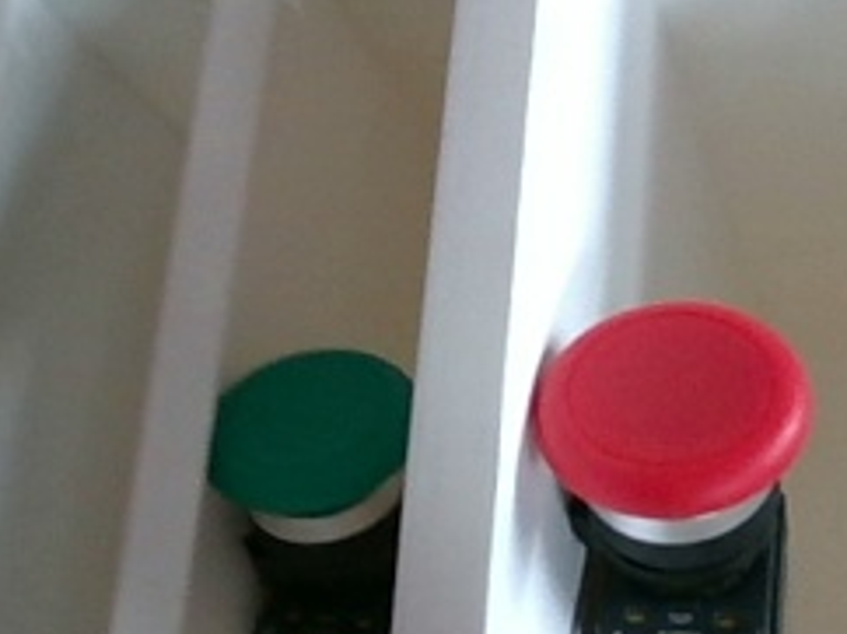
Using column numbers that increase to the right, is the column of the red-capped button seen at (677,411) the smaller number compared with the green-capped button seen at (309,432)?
No

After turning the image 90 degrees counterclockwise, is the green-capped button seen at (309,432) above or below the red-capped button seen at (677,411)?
Below

